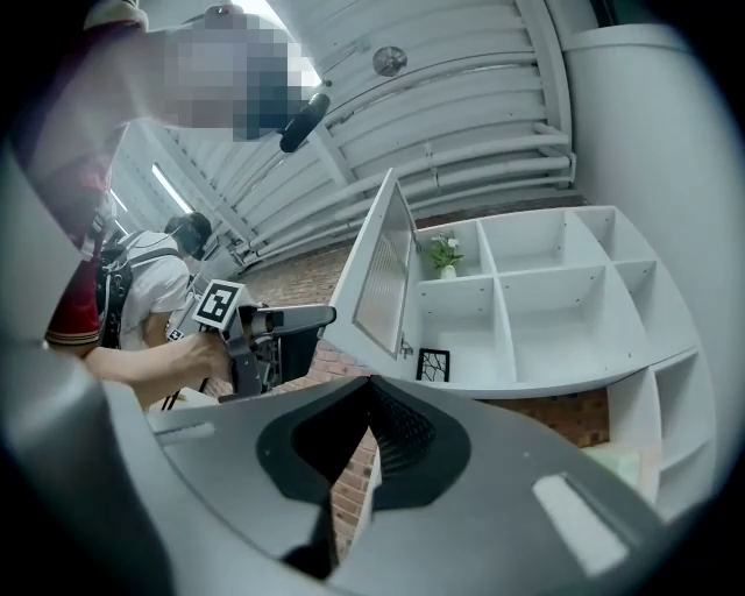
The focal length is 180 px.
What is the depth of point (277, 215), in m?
2.040
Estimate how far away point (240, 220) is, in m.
2.148
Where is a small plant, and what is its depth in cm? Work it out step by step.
Location: (444, 245)
Endpoints: (430, 256), (458, 246)
Size in pixels = √((458 - 430)² + (256 - 246)²) = 30 px
Physical size ≈ 12.8 cm
Depth = focal length × physical size / size in pixels = 180 × 12.8 / 30 = 76.8 cm
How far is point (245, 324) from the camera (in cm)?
18.0
